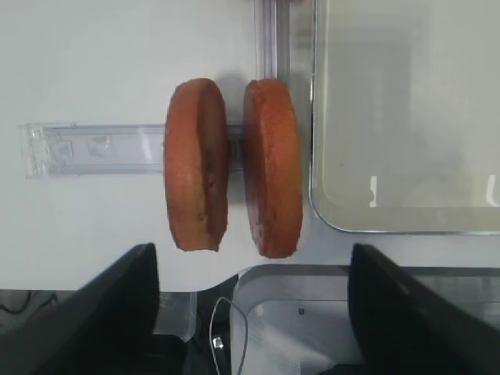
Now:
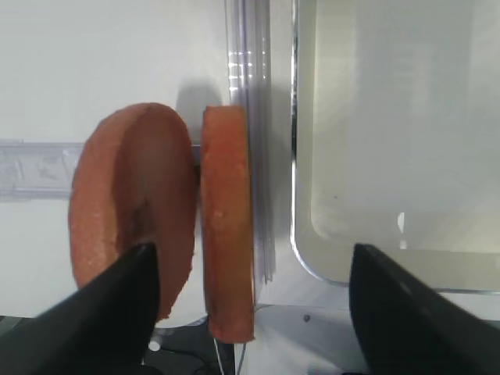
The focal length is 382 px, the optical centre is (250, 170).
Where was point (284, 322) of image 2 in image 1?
[280, 317]
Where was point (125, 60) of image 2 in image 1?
[171, 54]
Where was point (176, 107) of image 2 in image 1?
hidden
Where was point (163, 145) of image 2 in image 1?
[217, 111]
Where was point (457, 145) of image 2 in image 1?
[434, 120]
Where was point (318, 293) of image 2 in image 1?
[327, 250]
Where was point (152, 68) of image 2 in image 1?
[193, 61]
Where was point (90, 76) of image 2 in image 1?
[140, 68]
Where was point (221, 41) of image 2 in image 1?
[250, 39]
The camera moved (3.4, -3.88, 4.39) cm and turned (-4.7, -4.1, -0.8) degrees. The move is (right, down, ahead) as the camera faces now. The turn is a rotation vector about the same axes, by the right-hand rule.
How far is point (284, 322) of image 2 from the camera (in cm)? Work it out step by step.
Match in image 1: (280, 317)
Lens distortion: small
Without the rotation = (280, 317) rotated by (4.7, 4.1, 0.8) degrees = (305, 284)
Shift in y = 284 - 322 = -38 px
Pixels from centre = 284 - 170 = 114 px
Depth = (focal length * move down - pixels from centre * move ahead) / shift = (382 * (-3.88) - 114 * 4.39) / (-38) = (-1482.16 - 500.46) / (-38) = -1982.62 / (-38) = 52.2 cm
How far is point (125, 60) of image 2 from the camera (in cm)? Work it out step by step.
Match in image 1: (171, 54)
Lens distortion: small
Without the rotation = (171, 54) rotated by (4.7, 4.1, 0.8) degrees = (199, 20)
Shift in x = 199 - 125 = 74 px
Pixels from centre = 199 - 250 = -51 px
Depth = (focal length * move right - pixels from centre * move ahead) / shift = (382 * 3.4 - (-51) * 4.39) / 74 = (1298.8 - (-223.89)) / 74 = 1522.69 / 74 = 20.6 cm
